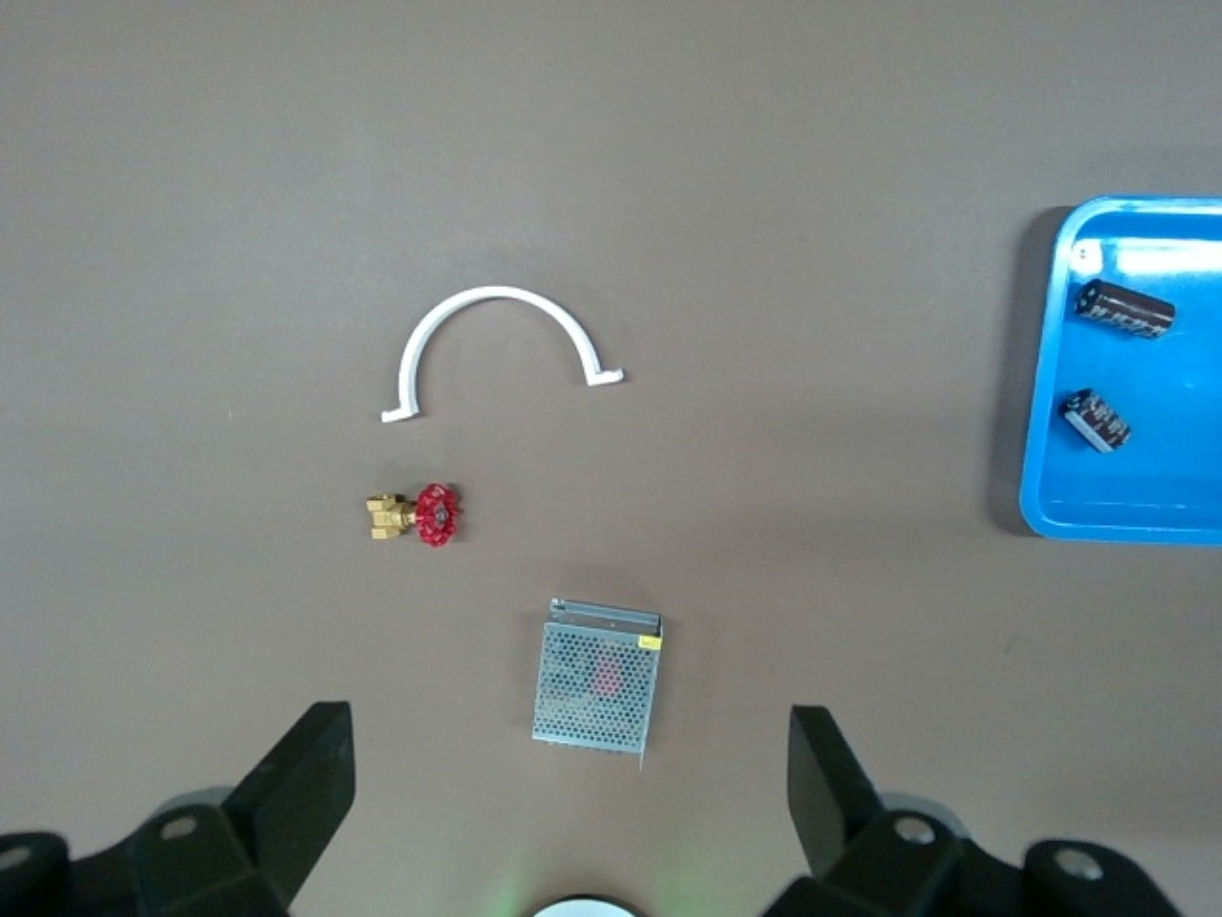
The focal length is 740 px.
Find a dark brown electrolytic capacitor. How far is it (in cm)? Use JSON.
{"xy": [1110, 304], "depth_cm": 55.6}
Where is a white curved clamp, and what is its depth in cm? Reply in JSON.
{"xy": [596, 377], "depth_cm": 59.0}
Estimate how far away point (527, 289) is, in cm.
60.3
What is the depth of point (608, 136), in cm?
57.8
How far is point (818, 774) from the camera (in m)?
0.128
